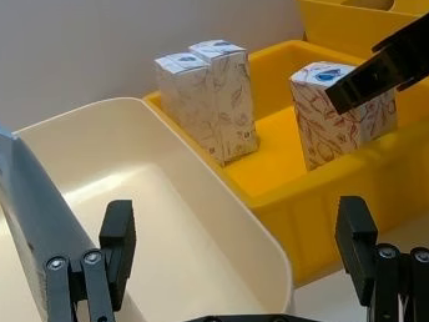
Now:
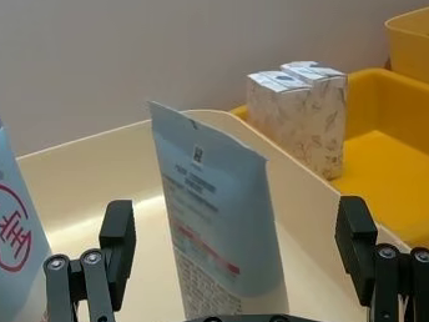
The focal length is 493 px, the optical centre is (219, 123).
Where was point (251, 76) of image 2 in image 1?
[157, 60]
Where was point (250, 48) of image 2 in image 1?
[159, 33]
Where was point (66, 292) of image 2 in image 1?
on the gripper
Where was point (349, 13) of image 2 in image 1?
out of view
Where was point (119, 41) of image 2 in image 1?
[22, 40]
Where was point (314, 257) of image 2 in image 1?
[209, 231]
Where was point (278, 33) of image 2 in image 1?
[187, 15]
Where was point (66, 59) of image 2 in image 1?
out of view
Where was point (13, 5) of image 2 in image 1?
out of view
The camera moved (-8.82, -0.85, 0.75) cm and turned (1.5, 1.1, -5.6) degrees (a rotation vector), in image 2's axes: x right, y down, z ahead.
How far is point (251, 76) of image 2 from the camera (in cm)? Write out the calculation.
In image 1: (157, 60)
Lens distortion: small
With the camera's turn undone = (157, 60) rotated by (-1.5, -1.1, 5.6) degrees = (153, 67)
Parallax in x = 153 - 251 = -98 px
Pixels from centre = 153 - 219 = -66 px
Depth = (focal length × move right - pixels from centre × move ahead) / parallax = (493 × (-8.82) - (-66) × 0.75) / (-98) = (-4348.26 - (-49.5)) / (-98) = -4298.76 / (-98) = 43.9 cm
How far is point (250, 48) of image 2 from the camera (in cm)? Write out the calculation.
In image 1: (159, 33)
Lens distortion: small
With the camera's turn undone = (159, 33) rotated by (-1.5, -1.1, 5.6) degrees = (158, 40)
Parallax in x = 158 - 250 = -92 px
Pixels from centre = 158 - 219 = -61 px
Depth = (focal length × move right - pixels from centre × move ahead) / parallax = (493 × (-8.82) - (-61) × 0.75) / (-92) = (-4348.26 - (-45.75)) / (-92) = -4302.51 / (-92) = 46.8 cm
